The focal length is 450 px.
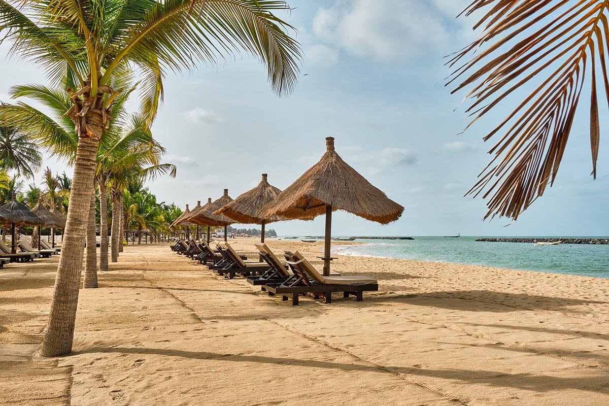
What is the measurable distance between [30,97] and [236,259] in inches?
217

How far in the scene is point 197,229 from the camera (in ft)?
76.1

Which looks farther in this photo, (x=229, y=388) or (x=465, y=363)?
(x=465, y=363)

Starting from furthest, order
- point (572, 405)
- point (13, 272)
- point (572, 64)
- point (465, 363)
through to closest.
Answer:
point (13, 272)
point (465, 363)
point (572, 405)
point (572, 64)

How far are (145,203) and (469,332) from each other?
39.8 meters

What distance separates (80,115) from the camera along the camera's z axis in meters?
4.35

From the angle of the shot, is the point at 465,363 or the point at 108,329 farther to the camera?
the point at 108,329

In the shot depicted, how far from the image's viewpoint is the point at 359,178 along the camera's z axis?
28.1ft

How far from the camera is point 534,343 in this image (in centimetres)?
458

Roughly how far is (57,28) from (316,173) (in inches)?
186

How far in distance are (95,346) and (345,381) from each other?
2.53 meters

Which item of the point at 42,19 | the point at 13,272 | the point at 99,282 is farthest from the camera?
the point at 13,272

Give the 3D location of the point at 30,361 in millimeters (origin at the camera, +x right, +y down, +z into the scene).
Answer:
(-2391, 1385, 3887)

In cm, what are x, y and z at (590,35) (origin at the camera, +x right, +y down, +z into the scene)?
(77, -45, 120)

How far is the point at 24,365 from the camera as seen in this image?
12.3 feet

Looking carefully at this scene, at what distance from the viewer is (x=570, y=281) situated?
1252 centimetres

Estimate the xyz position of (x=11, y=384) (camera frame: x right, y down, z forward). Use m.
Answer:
(-2.13, 1.32, 3.24)

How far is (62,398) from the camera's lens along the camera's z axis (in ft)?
9.89

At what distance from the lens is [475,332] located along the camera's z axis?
5102mm

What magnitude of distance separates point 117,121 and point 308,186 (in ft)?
17.8

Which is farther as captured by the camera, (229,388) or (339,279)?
(339,279)

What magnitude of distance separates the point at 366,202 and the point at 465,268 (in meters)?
10.7

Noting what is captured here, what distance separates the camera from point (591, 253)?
4006 centimetres
